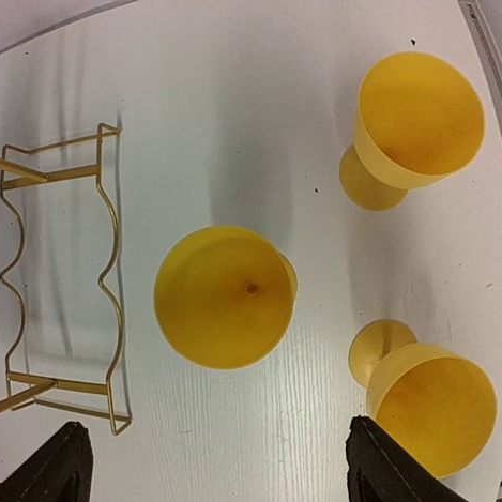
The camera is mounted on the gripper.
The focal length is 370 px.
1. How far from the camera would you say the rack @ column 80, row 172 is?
It's about 36.7 cm away.
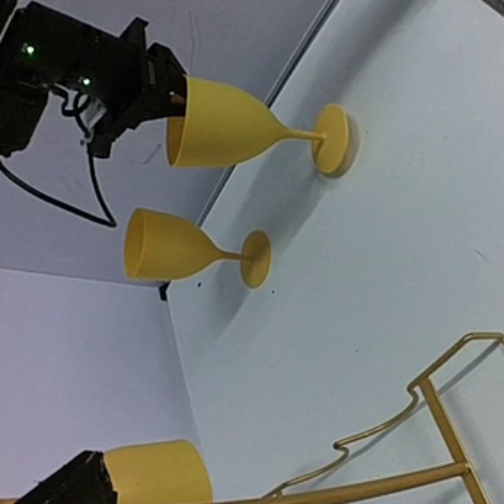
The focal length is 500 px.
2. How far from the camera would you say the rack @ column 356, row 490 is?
It's about 24.2 cm away.
